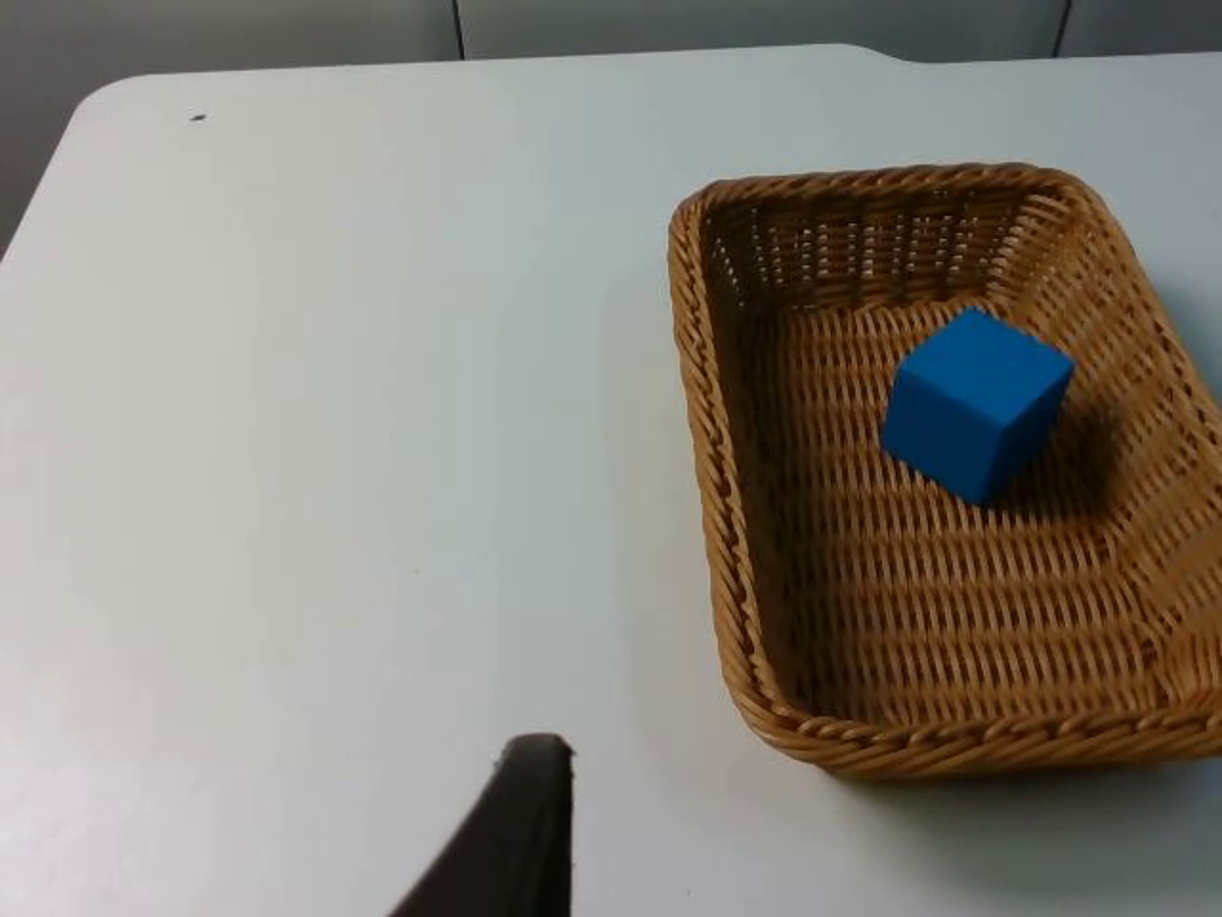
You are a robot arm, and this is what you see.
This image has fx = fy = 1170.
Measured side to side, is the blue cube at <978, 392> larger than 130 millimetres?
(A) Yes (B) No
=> B
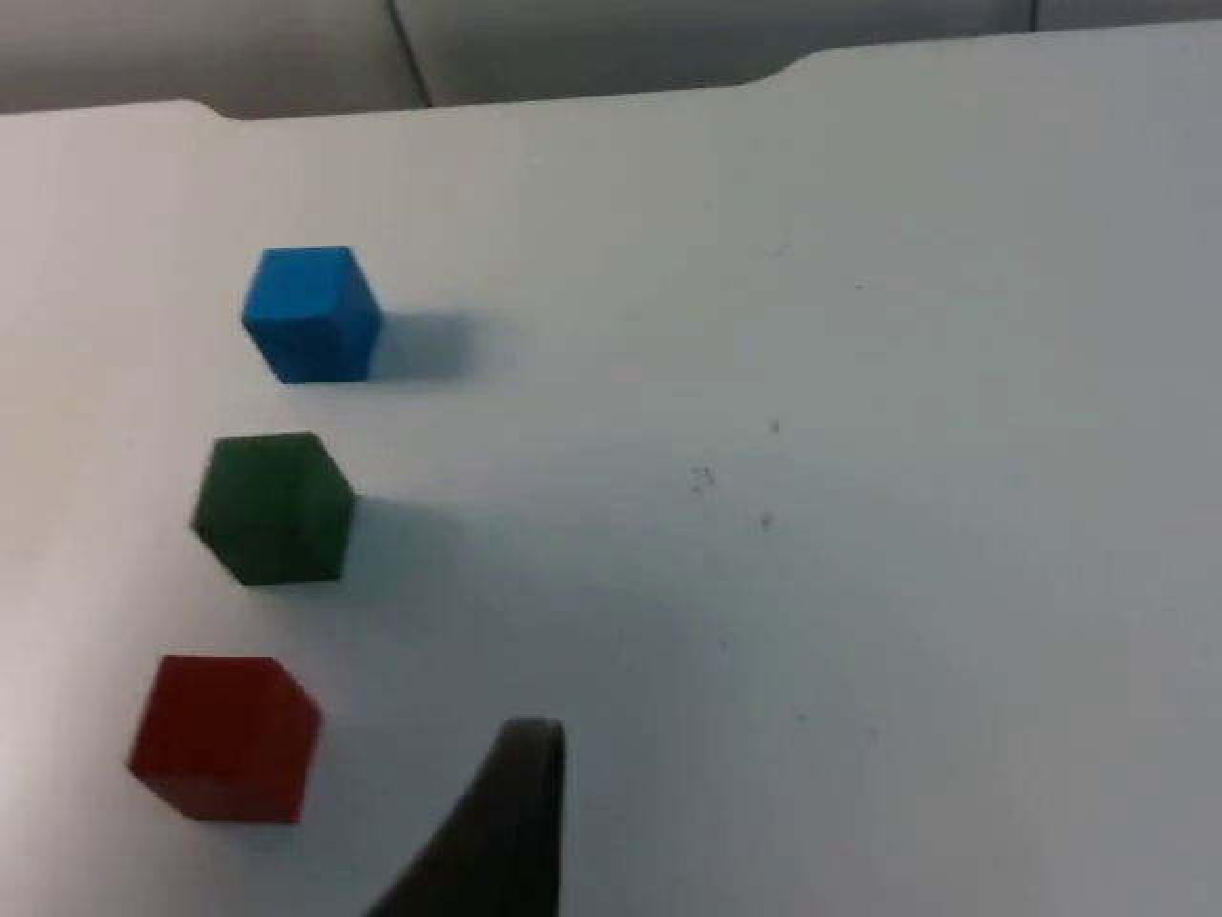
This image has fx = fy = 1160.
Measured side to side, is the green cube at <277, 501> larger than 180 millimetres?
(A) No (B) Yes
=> A
